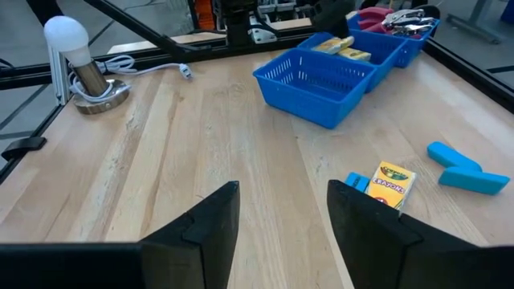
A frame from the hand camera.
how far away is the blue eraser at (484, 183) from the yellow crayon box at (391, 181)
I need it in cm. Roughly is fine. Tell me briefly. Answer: Somewhere around 9 cm.
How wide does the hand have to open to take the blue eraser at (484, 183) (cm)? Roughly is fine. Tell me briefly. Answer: roughly 2 cm
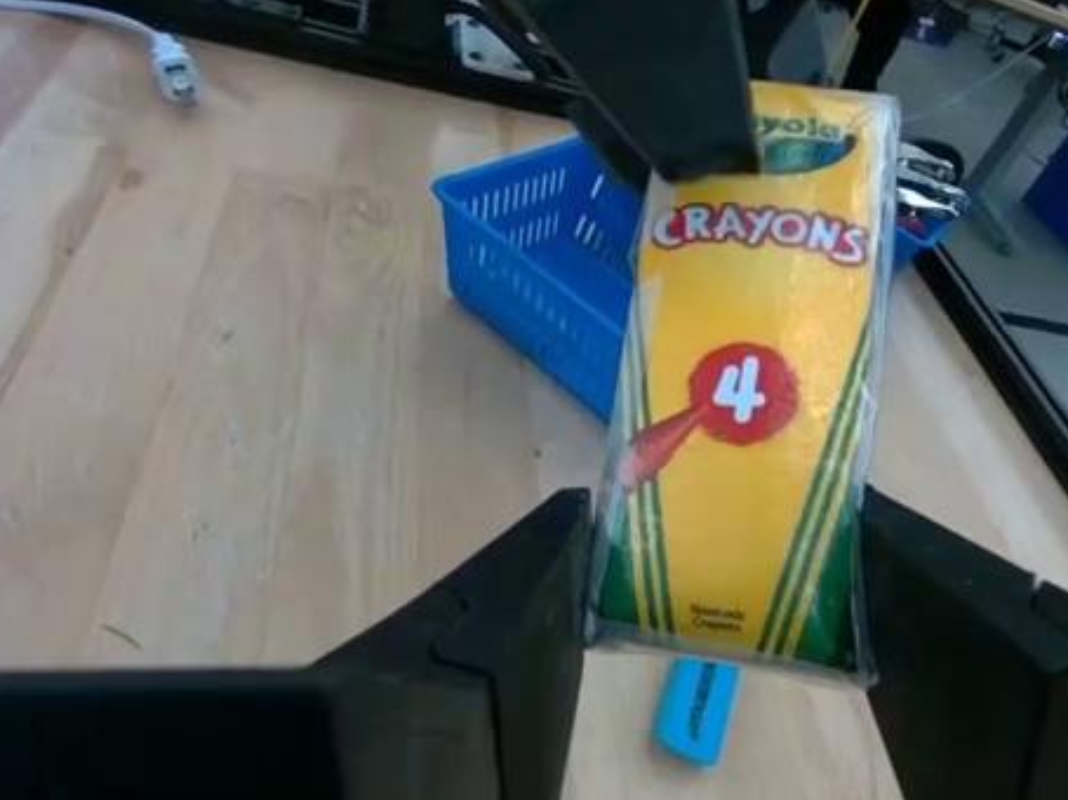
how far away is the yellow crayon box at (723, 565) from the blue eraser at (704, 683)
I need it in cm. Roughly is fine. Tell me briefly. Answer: Somewhere around 19 cm.
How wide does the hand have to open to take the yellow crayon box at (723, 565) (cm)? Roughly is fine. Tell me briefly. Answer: roughly 3 cm
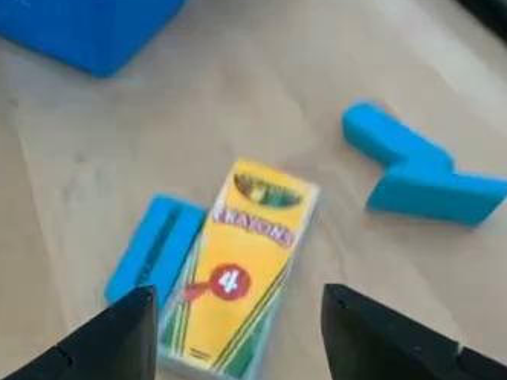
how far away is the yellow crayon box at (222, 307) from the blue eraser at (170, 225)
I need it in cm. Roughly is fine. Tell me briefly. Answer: Somewhere around 4 cm.
